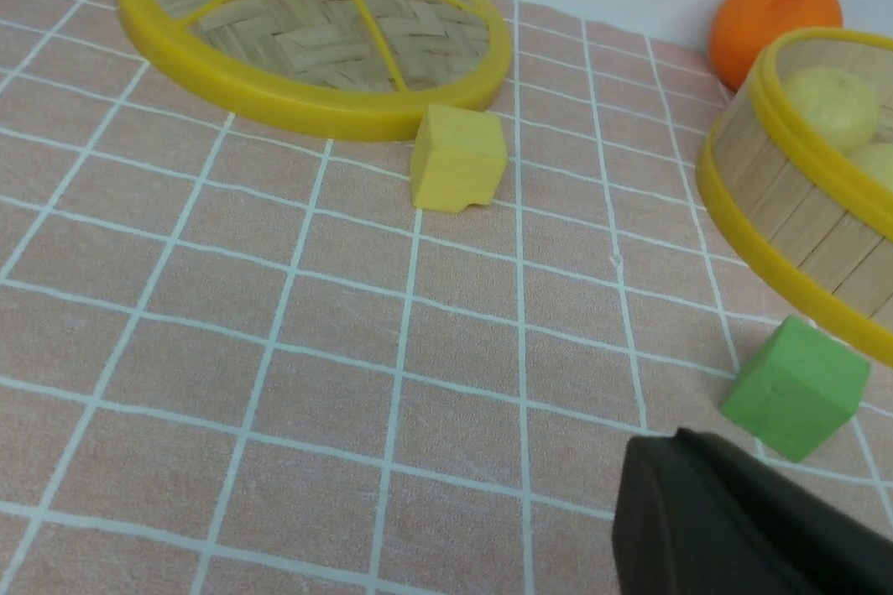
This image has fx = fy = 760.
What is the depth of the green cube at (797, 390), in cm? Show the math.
Actual size ~ 4.7 cm
Edge pixels: (763, 441), (832, 340)
Size in pixels = sqrt((832 - 763)**2 + (441 - 340)**2) = 122 px
Depth = focal length * actual size / size in pixels = 760 * 4.7 / 122 = 29.3 cm
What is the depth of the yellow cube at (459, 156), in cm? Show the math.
Actual size ~ 4.7 cm
Edge pixels: (450, 212), (467, 110)
Size in pixels = sqrt((467 - 450)**2 + (212 - 110)**2) = 103 px
Depth = focal length * actual size / size in pixels = 760 * 4.7 / 103 = 34.7 cm
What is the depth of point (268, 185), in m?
0.331
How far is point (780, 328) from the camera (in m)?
0.299
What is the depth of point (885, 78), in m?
0.440
